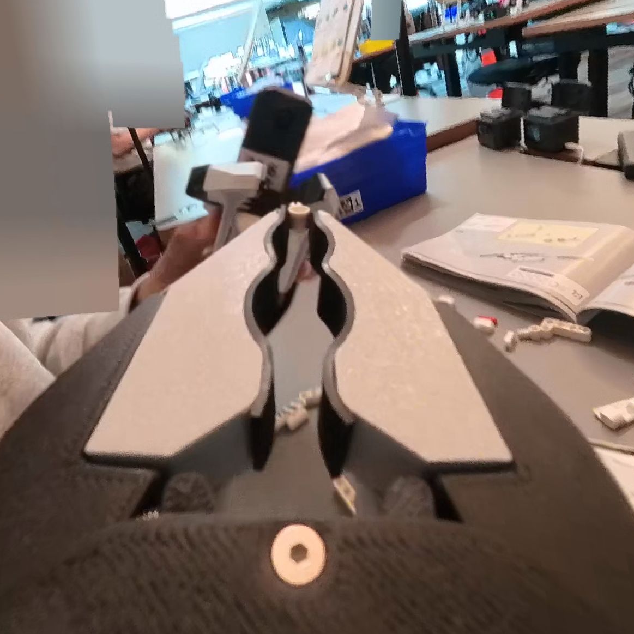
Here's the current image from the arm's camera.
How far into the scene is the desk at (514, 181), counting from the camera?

Around 0.595 meters.

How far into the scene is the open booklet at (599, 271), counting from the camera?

Around 0.366 meters.

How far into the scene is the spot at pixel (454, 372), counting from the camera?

Around 0.081 meters.

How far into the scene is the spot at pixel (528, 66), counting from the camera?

Around 2.446 meters.

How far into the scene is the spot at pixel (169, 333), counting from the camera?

Around 0.086 meters.

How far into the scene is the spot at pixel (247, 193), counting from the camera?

Around 0.199 meters.

